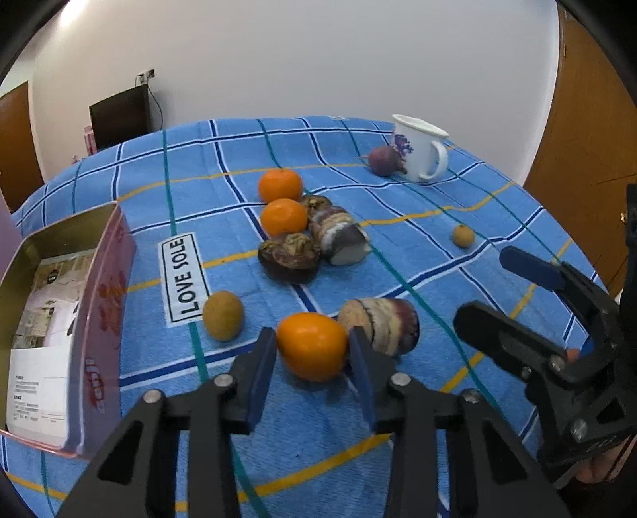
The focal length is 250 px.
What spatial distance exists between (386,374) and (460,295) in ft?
0.452

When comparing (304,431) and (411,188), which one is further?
(411,188)

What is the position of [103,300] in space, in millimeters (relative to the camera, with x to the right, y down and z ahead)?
(-132, 17, 112)

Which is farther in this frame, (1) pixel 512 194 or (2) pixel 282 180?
(1) pixel 512 194

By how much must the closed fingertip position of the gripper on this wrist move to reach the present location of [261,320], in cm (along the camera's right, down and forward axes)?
(-3.1, -0.5, 1.9)

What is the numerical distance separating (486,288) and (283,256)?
19.0 centimetres

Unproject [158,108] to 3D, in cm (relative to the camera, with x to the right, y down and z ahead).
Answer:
(-104.0, -111.6, 112.3)

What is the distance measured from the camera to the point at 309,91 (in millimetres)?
1006

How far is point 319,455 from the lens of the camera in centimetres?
9.4

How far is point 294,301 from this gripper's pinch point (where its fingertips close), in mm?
37

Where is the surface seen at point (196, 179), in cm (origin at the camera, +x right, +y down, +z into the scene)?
(-14.4, -11.6, 26.4)

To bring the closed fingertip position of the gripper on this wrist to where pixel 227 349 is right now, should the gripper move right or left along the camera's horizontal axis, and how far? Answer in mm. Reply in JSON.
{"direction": "left", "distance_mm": 49}

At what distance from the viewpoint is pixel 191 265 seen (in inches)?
6.88

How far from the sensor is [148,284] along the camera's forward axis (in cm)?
15.8

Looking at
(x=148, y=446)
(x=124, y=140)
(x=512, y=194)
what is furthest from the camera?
(x=124, y=140)

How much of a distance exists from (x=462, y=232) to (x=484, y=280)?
60 millimetres

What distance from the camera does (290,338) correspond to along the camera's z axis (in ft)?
0.375

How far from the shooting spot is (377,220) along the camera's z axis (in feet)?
0.788

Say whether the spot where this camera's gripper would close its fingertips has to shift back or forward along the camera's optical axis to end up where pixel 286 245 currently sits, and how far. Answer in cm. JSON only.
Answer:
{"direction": "forward", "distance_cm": 3.6}

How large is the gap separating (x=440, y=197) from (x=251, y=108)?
1.258m

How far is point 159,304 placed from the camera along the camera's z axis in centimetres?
14.7

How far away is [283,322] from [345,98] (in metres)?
1.271

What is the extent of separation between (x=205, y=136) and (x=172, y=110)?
143.6 cm

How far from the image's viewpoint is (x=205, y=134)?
0.966 feet

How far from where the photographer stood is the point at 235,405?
0.223ft

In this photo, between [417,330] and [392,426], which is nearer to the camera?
[392,426]

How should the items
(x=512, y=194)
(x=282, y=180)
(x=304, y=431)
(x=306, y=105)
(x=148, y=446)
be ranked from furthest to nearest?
(x=306, y=105) > (x=512, y=194) > (x=282, y=180) > (x=304, y=431) > (x=148, y=446)
